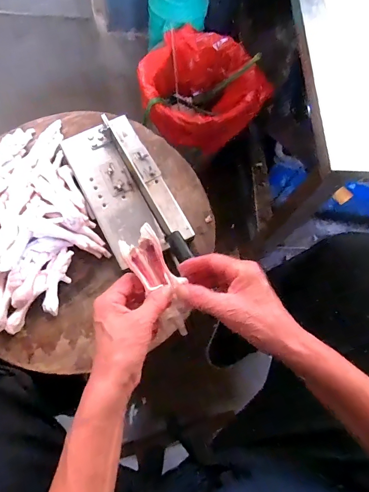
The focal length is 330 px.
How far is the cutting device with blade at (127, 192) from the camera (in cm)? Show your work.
Endpoints: (100, 115), (168, 244)
Real size ≈ 23.3 cm
Size in pixels = √((168 − 100)² + (244 − 115)²) = 146 px
Distance from the camera = focal length × real size / size in pixels = 330 × 23.3 / 146 = 52.7 cm
